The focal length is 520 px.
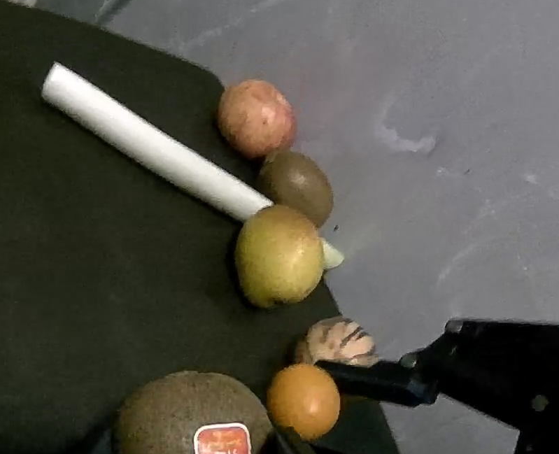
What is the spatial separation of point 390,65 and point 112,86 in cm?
21.2

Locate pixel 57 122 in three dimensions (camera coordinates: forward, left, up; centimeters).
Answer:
(27.9, 12.6, 6.4)

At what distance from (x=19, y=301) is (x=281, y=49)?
34.6 cm

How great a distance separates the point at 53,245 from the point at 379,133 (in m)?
0.265

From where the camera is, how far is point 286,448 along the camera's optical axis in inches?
5.25

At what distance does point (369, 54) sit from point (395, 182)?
110mm

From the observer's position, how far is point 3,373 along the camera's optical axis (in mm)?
172

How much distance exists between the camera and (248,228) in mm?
307

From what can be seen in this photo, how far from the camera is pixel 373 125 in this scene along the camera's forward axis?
404 millimetres

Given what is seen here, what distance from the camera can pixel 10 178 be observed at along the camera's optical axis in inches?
9.07

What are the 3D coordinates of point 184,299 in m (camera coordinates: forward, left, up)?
(0.274, 0.051, -0.039)

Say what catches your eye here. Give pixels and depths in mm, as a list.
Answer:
- black tabletop (49, 262): 220 mm
- striped tan fruit (337, 344): 287 mm

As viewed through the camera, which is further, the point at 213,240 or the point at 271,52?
the point at 271,52

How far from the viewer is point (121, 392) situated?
0.685 feet

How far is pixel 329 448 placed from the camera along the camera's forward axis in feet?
0.962

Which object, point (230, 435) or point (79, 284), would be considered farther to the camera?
point (79, 284)

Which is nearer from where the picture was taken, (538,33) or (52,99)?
(52,99)

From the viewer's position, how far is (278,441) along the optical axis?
14.2 centimetres
